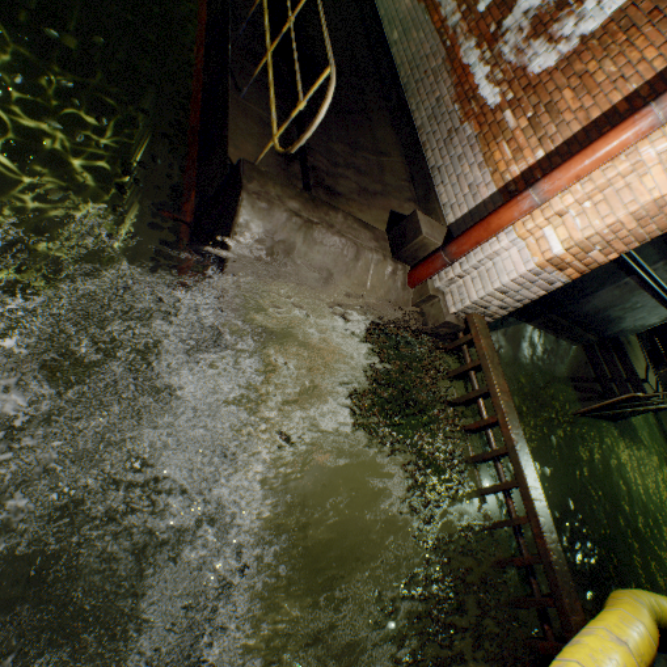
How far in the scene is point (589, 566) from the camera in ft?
16.1

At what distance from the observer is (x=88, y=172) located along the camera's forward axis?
830 centimetres

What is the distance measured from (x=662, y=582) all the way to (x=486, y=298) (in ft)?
17.5

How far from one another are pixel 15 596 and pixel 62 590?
0.48 m

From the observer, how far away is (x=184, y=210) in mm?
4779

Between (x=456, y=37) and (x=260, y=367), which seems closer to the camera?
(x=260, y=367)

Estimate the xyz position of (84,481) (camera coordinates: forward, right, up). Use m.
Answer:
(5.86, -3.22, -1.91)

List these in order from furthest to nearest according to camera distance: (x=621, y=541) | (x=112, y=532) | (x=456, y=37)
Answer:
(x=621, y=541) → (x=456, y=37) → (x=112, y=532)

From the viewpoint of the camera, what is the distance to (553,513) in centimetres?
517

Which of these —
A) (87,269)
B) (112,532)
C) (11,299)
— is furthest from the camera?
(87,269)

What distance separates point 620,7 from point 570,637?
5399 mm

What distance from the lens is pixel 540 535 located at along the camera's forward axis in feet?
11.4

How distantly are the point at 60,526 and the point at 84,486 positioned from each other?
0.48 m

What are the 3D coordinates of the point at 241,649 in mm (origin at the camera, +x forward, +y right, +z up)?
(2376, -477, -1681)

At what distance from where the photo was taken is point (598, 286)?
18.8 feet

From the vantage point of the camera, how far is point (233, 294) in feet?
10.6

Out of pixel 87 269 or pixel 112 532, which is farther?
pixel 87 269

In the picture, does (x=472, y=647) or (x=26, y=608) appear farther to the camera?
(x=26, y=608)

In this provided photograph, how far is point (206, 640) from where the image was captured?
2.70 metres

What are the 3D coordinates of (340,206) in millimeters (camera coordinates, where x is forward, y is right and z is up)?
(4432, 85, 1368)

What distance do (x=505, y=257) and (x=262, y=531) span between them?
3224 mm

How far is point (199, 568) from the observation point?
3113 mm

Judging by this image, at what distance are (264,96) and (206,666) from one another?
4.96 m
